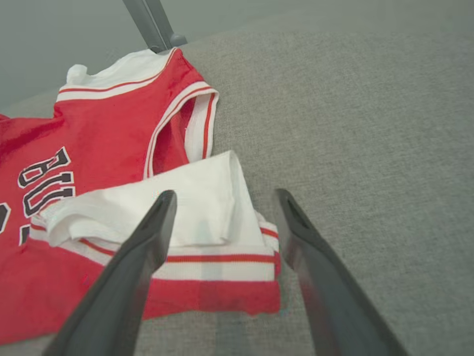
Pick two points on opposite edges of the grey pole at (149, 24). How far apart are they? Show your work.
Physical size ≈ 7.4 cm
Endpoints: (139, 30), (166, 15)
Apparent size = sqrt((166 - 139)^2 + (30 - 15)^2) = 31 px
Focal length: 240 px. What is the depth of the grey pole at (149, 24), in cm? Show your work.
Depth = focal length * physical size / apparent size = 240 * 7.4 / 31 = 57.3 cm
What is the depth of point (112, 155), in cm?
21.3
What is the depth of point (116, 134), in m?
0.227
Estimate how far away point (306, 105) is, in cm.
19.6
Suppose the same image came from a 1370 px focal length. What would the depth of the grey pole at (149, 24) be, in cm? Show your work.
Depth = focal length * physical size / apparent size = 1370 * 7.4 / 31 = 327.0 cm
